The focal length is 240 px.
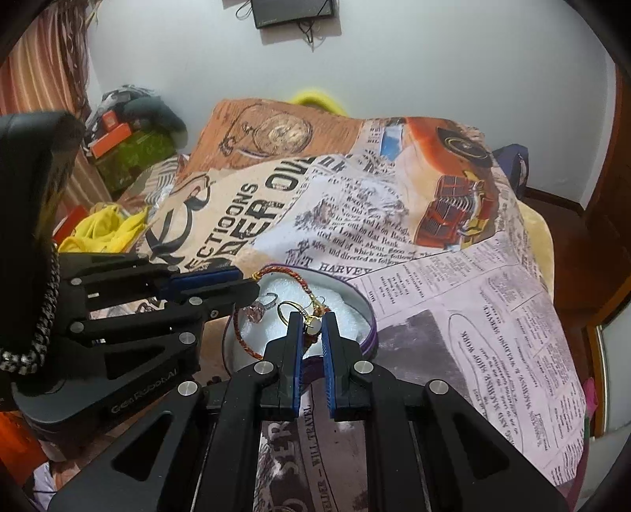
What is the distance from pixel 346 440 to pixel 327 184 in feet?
0.824

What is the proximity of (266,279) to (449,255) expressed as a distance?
0.175 metres

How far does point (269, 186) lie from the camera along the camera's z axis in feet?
0.950

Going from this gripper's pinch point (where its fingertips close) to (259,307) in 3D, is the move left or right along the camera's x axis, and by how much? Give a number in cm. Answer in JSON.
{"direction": "left", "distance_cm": 3.6}

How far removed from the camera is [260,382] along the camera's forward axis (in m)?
0.072

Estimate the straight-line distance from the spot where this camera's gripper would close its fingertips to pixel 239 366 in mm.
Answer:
53

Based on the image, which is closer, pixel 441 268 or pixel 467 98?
pixel 441 268

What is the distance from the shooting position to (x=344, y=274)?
0.694 feet

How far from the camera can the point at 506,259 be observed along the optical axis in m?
0.194

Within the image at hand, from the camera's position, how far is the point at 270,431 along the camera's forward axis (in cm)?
12.5

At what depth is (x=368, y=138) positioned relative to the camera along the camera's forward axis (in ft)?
1.778

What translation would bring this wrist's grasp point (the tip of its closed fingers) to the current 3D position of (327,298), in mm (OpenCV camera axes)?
(13, -9, 40)

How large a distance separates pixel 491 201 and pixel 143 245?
479 mm

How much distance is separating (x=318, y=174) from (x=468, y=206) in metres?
0.200

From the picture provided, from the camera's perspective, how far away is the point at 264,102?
0.556 m

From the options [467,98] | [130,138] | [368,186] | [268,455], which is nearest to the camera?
[268,455]

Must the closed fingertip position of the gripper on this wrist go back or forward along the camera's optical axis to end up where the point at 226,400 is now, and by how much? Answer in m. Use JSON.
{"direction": "back", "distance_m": 0.068}

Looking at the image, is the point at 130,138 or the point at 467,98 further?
the point at 130,138

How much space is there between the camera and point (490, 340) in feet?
0.451

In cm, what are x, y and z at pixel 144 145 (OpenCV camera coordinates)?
(-104.3, -73.7, 118.4)

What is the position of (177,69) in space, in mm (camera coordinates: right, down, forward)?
(-808, -1193, 1003)

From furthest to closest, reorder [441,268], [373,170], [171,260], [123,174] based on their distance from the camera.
[123,174] > [373,170] > [171,260] > [441,268]

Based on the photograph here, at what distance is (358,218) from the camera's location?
0.802 ft

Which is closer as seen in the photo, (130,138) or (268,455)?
(268,455)

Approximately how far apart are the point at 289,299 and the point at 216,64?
4.906ft

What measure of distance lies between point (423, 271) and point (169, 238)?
272 mm

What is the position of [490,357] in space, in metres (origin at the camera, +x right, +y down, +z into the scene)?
(0.132, 0.070, 0.128)
